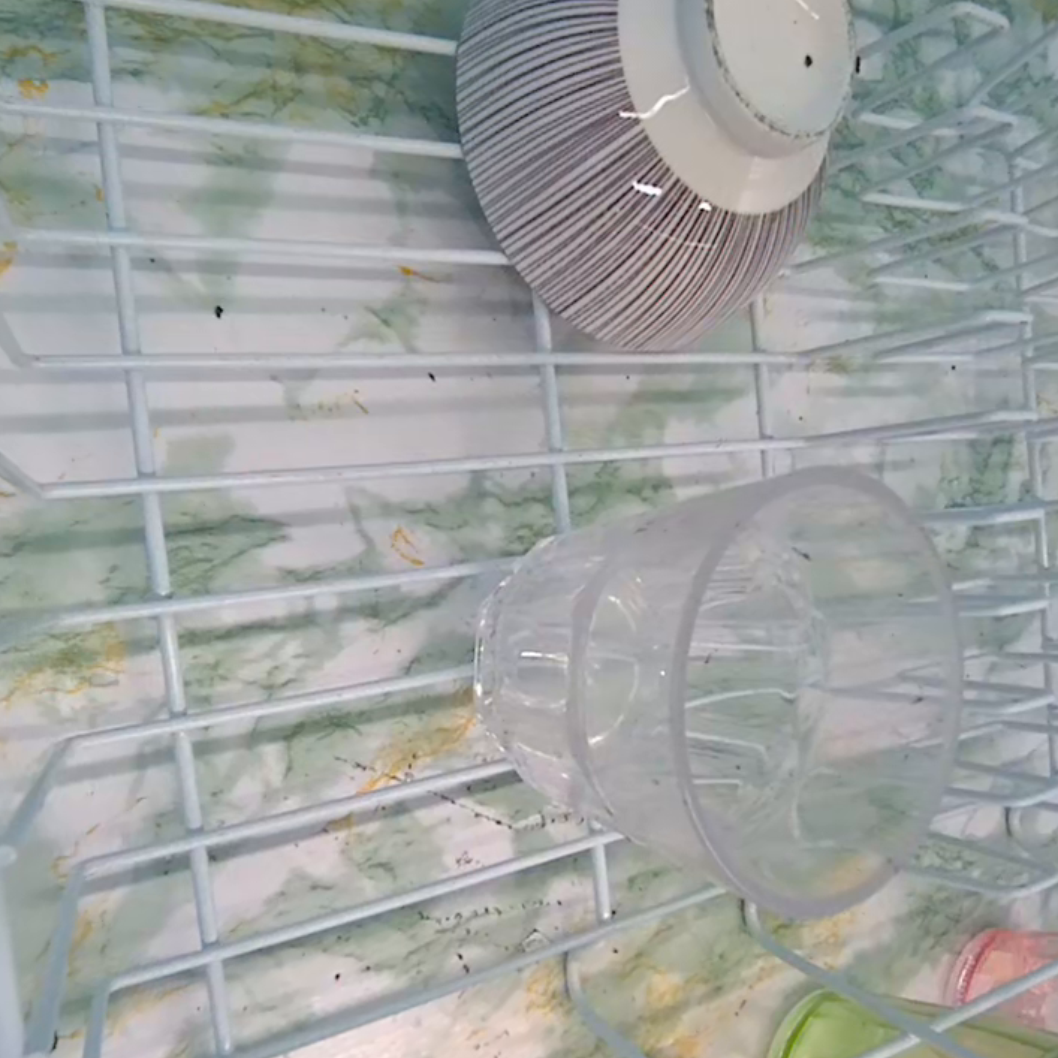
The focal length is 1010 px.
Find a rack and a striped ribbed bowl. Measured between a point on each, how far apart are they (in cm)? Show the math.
Rack: pixel (129, 148), depth ≈ 24.6 cm
Striped ribbed bowl: pixel (659, 30), depth ≈ 23.2 cm
Gap across the image ≈ 12.8 cm
Depth gap = 24.6 − 23.2 = 1.4 cm
Total distance = √(gap across the image² + depth gap²) = √(12.8² + 1.4²) = 12.9 cm
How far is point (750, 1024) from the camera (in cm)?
35.1
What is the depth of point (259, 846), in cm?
26.4
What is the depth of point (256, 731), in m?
0.26
